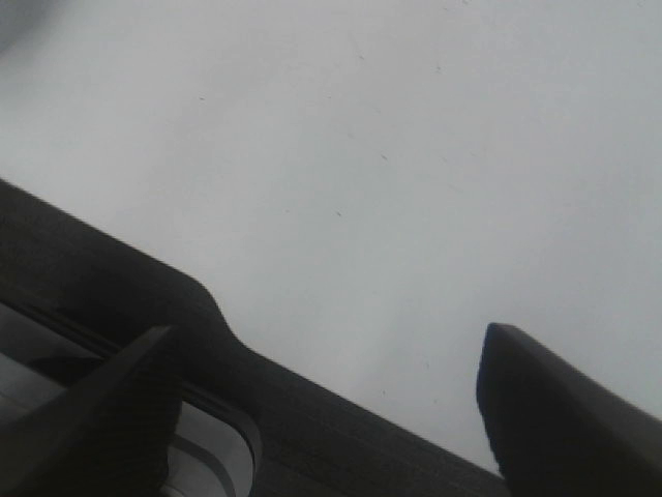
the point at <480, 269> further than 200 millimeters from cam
Yes.
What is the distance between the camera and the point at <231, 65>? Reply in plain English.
Roughly 387 millimeters.
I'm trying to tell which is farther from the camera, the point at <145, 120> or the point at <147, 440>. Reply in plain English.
The point at <145, 120> sits farther back.
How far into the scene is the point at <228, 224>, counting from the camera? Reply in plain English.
Its depth is about 364 millimeters.
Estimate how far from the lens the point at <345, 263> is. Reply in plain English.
Its depth is about 359 millimeters.
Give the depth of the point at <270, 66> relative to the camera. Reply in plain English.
Maybe 387 millimeters.
